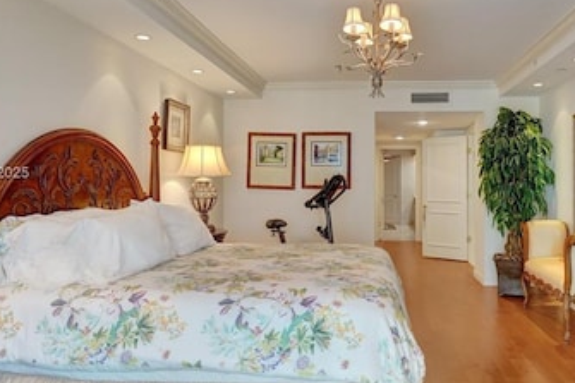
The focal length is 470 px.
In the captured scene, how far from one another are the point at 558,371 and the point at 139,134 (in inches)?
141

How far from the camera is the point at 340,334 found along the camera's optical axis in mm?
2023

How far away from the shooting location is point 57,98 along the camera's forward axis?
310 cm

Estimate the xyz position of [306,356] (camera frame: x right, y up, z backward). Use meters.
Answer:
(0.10, -0.70, -2.04)

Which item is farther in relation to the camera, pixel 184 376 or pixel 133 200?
pixel 133 200

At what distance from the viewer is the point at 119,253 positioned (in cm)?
254

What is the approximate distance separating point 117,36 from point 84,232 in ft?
5.36

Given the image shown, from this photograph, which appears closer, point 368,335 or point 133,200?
point 368,335

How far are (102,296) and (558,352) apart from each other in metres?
3.11

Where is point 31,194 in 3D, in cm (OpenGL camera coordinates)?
(-136, -1, -284)

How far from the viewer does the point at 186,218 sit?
11.6 feet

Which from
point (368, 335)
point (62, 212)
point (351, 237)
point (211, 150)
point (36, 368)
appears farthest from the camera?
point (351, 237)

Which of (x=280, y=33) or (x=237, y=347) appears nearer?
(x=237, y=347)

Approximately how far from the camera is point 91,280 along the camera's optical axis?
243 cm

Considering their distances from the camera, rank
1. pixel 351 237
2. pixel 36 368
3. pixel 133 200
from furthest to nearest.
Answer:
pixel 351 237 → pixel 133 200 → pixel 36 368

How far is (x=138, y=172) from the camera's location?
402 centimetres

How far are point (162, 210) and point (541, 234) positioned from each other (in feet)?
11.6

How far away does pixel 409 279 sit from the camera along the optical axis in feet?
20.1

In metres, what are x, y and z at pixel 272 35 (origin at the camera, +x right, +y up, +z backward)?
(-0.10, 1.29, -3.92)

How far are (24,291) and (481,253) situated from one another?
193 inches

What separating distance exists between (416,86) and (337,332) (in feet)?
13.5

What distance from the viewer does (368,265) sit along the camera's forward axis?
2.75 metres

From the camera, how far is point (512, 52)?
13.4 ft
